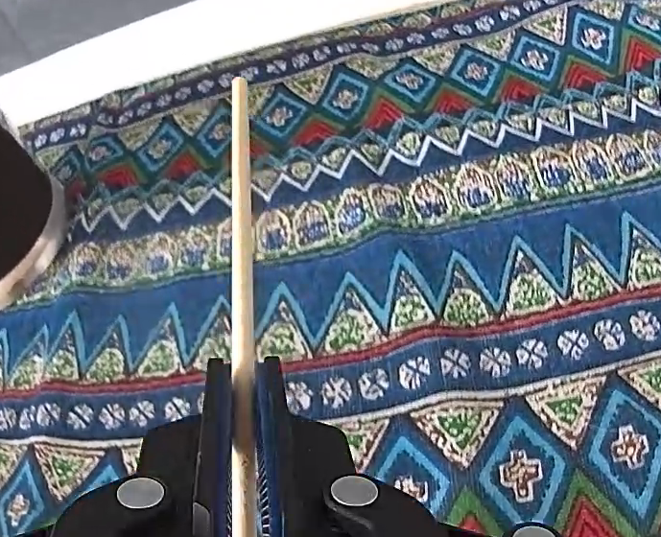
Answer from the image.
The spot at pixel x=43, y=157 — depth, in cm?
~35.1 centimeters.
When you look at this picture and think about how far things are from the camera, which would you say is nearer, the spot at pixel x=381, y=349 or the spot at pixel x=43, y=260?
The spot at pixel x=381, y=349.
How far does the camera sit from the spot at pixel x=414, y=61, in cm?
~31.6 centimeters.
Out of the spot at pixel x=191, y=126 and the spot at pixel x=541, y=111, which one is the farther away?
The spot at pixel x=191, y=126.
How much is the distance from the spot at pixel x=541, y=111 to the spot at pixel x=43, y=157, in cm?
~30.5 centimeters.
Estimate the true distance between the spot at pixel x=381, y=349 and the spot at pixel x=43, y=260. Answer in cm.
~18.6 centimeters.
Camera-to-spot at pixel x=161, y=213 range, in cm?
~28.2 centimeters.
